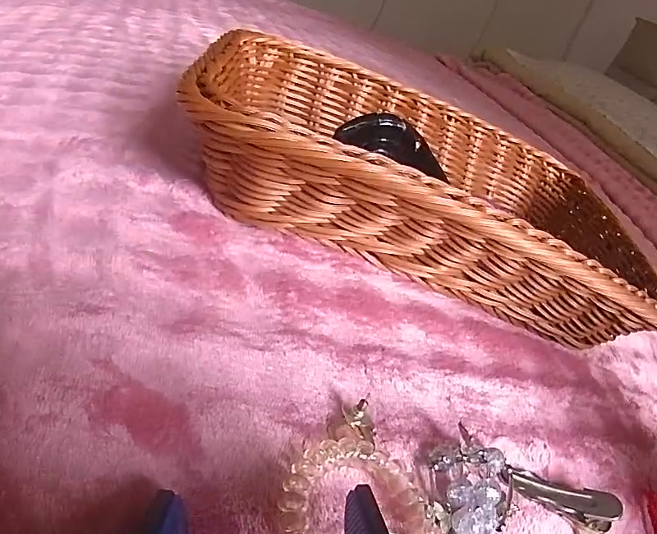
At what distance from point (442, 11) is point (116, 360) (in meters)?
2.283

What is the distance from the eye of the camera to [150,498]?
0.360 feet

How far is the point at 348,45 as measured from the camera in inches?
33.86

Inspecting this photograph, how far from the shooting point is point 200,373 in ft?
0.492

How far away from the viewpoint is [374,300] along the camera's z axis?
223 mm

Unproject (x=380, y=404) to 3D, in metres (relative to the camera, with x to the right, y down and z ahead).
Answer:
(0.019, 0.047, 0.171)

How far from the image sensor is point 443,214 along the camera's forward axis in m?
0.197

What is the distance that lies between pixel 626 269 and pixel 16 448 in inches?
13.33

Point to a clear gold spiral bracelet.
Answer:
[303, 490]

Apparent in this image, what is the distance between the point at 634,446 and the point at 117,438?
25.0cm

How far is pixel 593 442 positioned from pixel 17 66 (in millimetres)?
440

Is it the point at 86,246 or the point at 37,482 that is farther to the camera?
the point at 86,246

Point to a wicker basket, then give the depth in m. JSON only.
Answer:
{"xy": [434, 230], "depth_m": 0.219}

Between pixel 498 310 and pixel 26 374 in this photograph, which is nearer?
pixel 26 374

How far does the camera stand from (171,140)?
0.272 meters

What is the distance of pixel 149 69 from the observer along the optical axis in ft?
1.221

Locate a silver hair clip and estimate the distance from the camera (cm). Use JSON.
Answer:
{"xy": [564, 496], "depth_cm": 16.6}

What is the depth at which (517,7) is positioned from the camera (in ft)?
6.678

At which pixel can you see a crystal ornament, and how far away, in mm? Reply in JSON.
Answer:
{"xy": [475, 488], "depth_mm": 156}

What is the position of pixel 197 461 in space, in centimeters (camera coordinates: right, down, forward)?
(-3.5, 5.1, 12.4)
